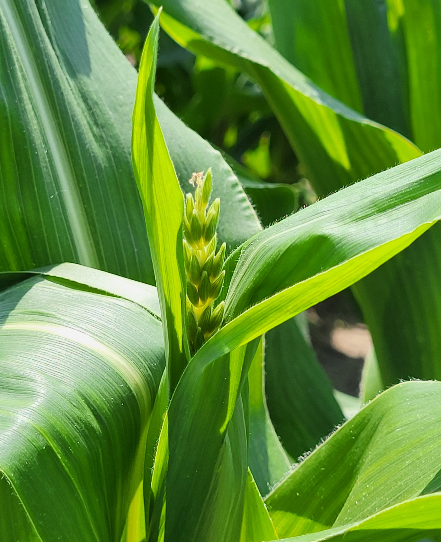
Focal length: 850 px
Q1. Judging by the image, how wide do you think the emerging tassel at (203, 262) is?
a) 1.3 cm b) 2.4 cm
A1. b) 2.4 cm

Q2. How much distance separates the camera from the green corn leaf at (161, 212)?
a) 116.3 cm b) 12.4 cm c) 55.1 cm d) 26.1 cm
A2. c) 55.1 cm

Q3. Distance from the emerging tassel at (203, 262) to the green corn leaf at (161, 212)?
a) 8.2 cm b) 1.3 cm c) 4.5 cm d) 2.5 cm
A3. c) 4.5 cm

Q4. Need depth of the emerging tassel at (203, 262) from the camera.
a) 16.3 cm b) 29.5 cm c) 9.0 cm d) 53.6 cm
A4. d) 53.6 cm

